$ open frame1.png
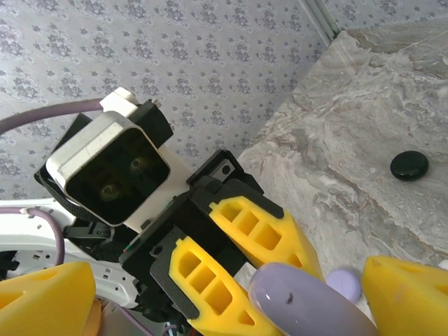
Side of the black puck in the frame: right.
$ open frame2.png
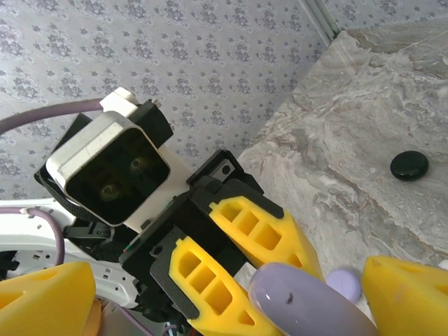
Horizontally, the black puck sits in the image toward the right.
